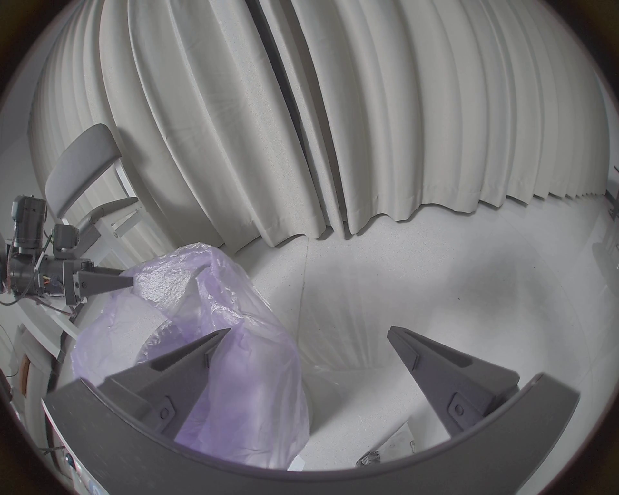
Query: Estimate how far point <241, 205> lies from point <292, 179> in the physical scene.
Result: Around 10.8 inches, point to point.
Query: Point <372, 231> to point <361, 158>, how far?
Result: Close to 10.0 inches.
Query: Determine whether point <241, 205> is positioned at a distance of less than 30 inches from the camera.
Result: Yes.
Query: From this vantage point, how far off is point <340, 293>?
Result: It's 16.8 inches away.
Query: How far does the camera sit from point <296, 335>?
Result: The depth is 14.7 inches.
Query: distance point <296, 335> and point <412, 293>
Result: Around 11.7 inches, point to point.
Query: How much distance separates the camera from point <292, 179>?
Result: Roughly 19.1 inches from the viewpoint.
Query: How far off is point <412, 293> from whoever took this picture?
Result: It's 14.2 inches away.
